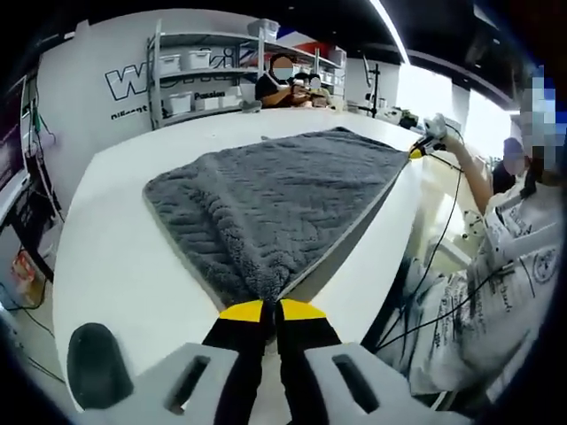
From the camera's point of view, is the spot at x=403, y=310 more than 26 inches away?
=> Nope.
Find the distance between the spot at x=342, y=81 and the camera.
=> 152.2 inches.
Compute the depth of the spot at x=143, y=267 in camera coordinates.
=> 6.0 inches.
